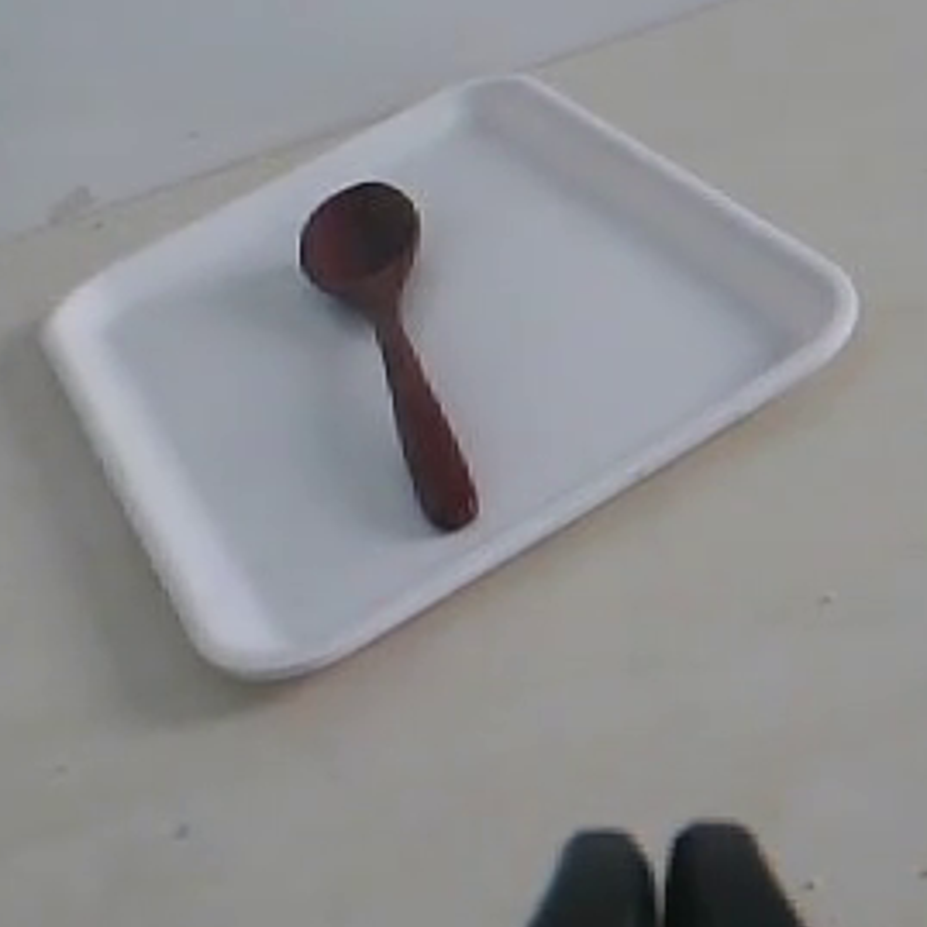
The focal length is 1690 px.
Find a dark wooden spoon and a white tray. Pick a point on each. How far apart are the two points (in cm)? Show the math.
Dark wooden spoon: at (367, 232), depth ≈ 56.3 cm
White tray: at (601, 311), depth ≈ 50.9 cm
Offset in the image plane ≈ 8.6 cm
Depth offset = 56.3 − 50.9 = 5.4 cm
Distance = √(offset in the image plane² + depth offset²) = √(8.6² + 5.4²) = 10.2 cm
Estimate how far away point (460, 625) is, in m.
0.419
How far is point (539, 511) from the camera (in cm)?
43.4
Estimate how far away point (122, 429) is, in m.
0.531
